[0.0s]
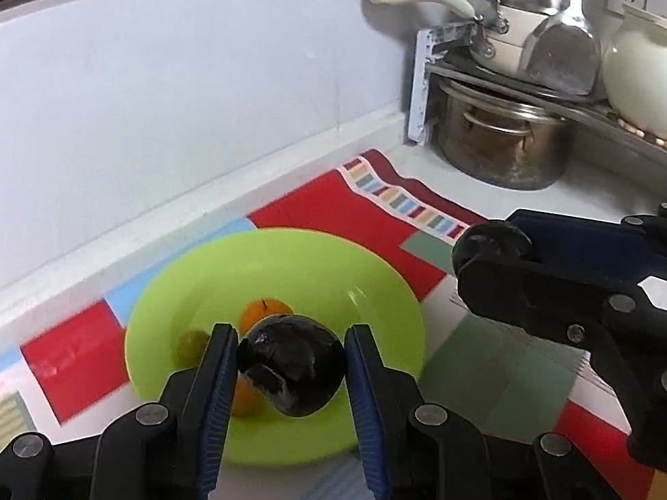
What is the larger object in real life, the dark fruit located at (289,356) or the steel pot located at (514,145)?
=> The steel pot
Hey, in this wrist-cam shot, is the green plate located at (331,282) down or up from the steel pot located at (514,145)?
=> Down
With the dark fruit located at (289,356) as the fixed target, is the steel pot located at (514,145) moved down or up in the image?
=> Down
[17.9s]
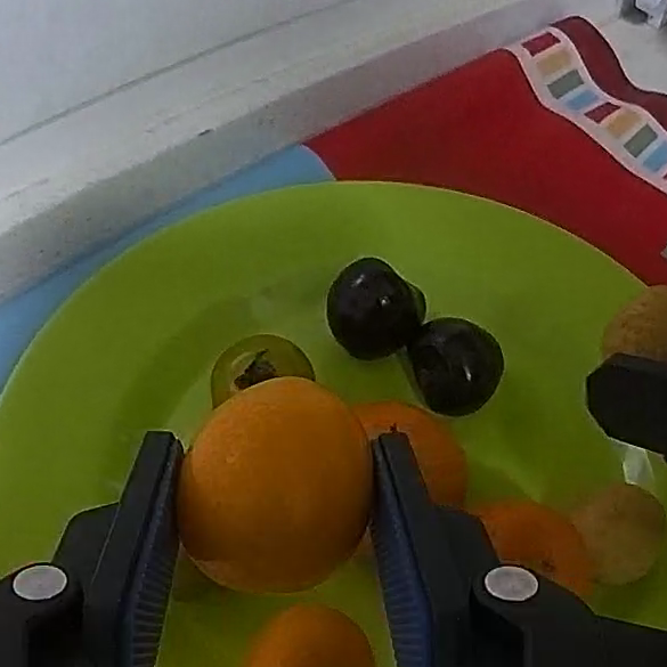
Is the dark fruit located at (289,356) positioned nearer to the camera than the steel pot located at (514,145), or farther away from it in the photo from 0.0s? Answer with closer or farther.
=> Closer
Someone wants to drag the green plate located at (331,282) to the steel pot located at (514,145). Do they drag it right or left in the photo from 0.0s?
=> Right
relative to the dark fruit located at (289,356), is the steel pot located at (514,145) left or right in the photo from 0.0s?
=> Right
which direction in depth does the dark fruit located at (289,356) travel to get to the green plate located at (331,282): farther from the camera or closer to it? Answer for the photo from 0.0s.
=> Farther
